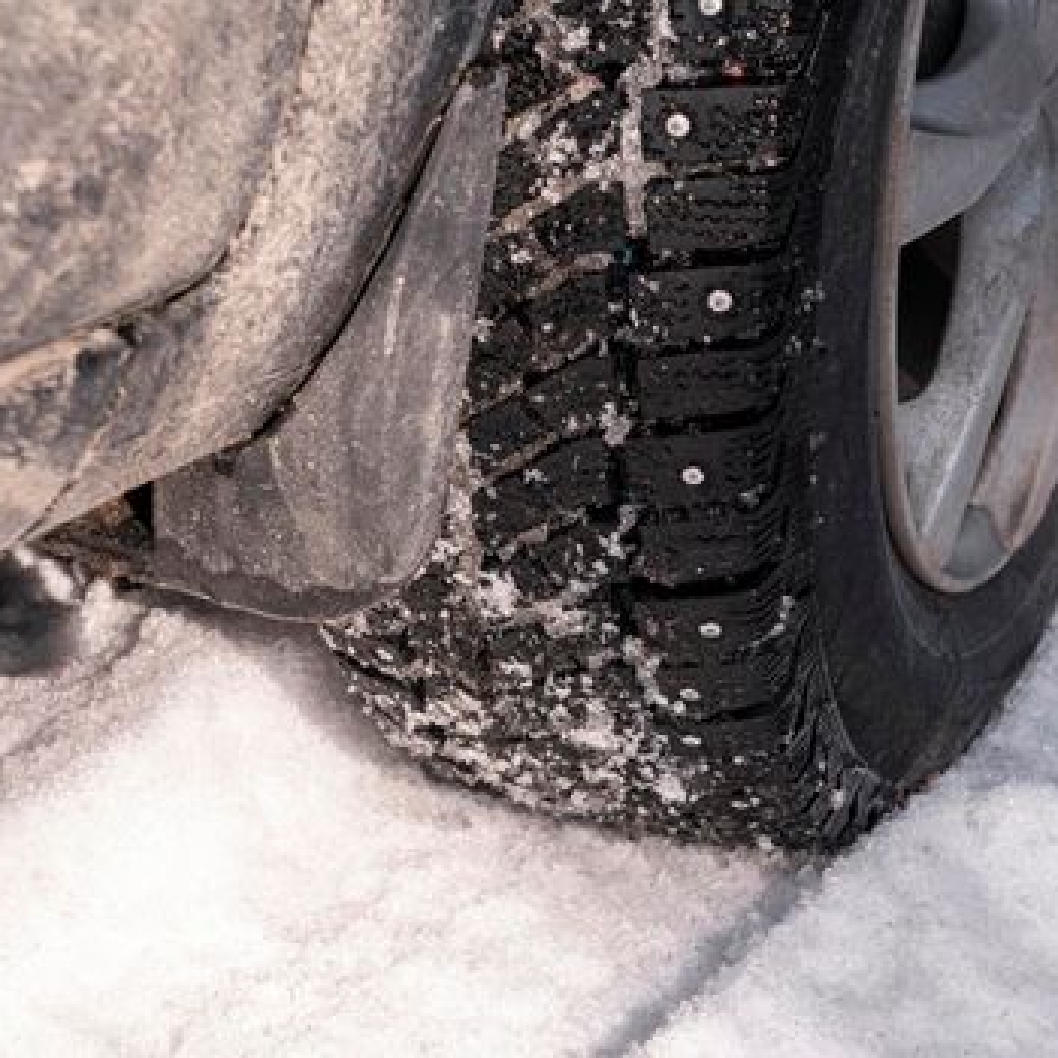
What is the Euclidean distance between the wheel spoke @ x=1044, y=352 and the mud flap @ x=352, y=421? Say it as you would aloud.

Three hundred sixty-four millimetres.

